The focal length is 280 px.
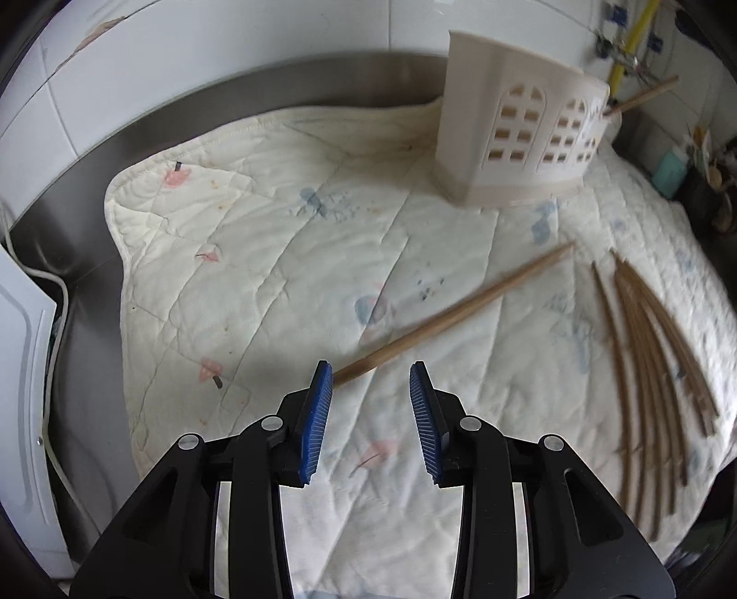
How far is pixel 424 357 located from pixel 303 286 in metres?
0.088

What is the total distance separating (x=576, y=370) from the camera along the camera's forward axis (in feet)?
0.481

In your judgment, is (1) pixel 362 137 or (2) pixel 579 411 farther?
(1) pixel 362 137

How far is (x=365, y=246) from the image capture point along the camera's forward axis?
0.652ft

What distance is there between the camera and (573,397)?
13.8 centimetres

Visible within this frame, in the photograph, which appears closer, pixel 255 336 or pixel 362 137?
pixel 255 336

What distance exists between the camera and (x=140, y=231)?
0.195 m

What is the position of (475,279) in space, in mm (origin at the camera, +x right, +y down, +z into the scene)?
(71, -13, 184)

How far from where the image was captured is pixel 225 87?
162 mm

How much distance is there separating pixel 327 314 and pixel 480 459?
0.415ft

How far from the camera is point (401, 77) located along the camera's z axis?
0.683 feet

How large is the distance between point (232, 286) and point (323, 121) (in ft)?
0.513

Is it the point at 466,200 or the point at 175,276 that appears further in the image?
the point at 466,200

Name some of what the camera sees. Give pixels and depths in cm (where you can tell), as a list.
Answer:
- cream utensil caddy [521, 138]: 17.2 cm
- quilted mat [277, 240]: 20.3 cm
- wooden handle [645, 95]

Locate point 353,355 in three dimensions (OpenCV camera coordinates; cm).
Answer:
(-1.0, 3.2, 15.6)

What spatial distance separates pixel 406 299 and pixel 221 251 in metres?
0.145

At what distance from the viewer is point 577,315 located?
169 mm

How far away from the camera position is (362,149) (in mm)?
243
